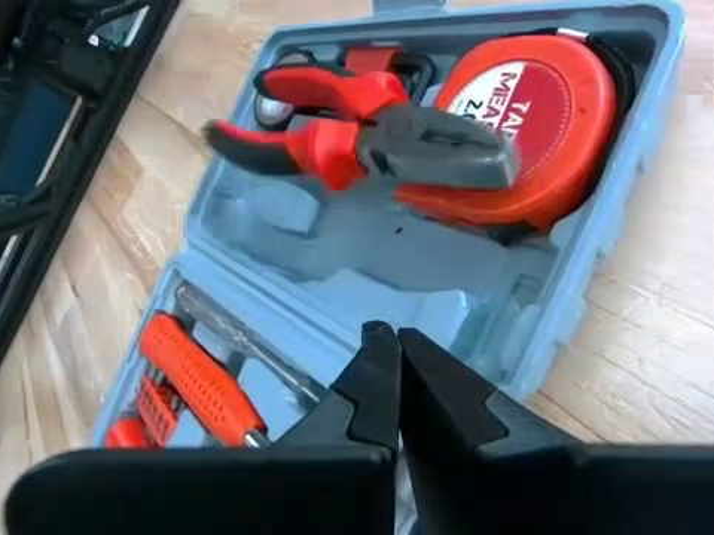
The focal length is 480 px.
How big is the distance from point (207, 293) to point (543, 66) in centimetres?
17.0

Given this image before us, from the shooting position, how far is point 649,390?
12.3 cm

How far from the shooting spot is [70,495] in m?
0.033

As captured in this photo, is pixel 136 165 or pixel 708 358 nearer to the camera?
pixel 708 358

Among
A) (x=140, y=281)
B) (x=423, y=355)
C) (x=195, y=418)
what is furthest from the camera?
(x=140, y=281)

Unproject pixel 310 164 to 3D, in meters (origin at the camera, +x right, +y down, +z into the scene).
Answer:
(-0.017, -0.037, 0.171)

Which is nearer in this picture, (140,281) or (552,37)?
(552,37)

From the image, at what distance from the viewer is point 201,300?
0.230 metres

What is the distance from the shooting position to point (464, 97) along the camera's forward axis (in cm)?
15.2

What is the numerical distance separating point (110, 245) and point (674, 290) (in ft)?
1.257

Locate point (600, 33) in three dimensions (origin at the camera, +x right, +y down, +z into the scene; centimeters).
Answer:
(7.0, -6.8, 13.8)

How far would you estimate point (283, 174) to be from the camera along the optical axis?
190mm

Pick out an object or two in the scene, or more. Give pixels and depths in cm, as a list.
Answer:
- red tape measure (519, 110): 13.9 cm
- red-handled screwdriver (200, 379): 21.0 cm

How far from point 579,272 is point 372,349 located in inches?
2.62

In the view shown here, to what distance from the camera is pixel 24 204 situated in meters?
0.451

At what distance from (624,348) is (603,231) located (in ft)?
0.109

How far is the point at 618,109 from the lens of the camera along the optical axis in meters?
0.128

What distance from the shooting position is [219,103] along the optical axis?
333mm
